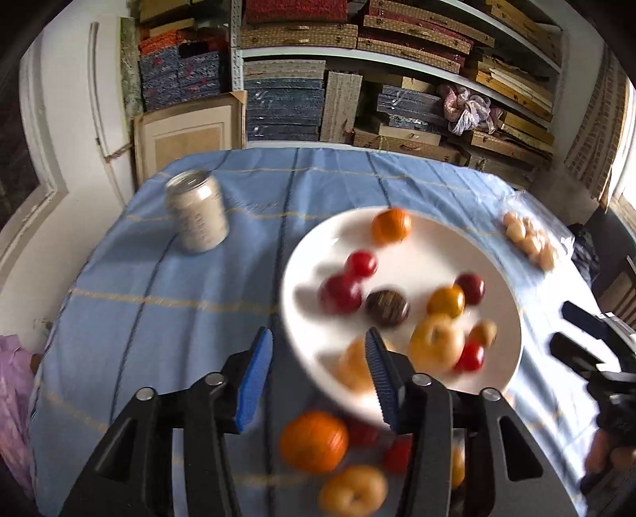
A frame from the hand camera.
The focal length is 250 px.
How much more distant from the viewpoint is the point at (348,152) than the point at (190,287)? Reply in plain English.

The point at (348,152) is more remote from the camera than the point at (190,287) by 28.1 centimeters.

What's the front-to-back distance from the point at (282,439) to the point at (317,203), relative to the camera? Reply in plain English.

How much farther the point at (317,203) is than the point at (282,439) from the camera: 23.2 centimeters.

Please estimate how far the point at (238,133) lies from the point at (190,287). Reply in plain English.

As the crow flies, the point at (238,133) to the point at (190,287) is 105.7 centimeters.

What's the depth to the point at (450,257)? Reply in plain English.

Measured from the camera, the point at (450,257) is 28.4 centimeters away.

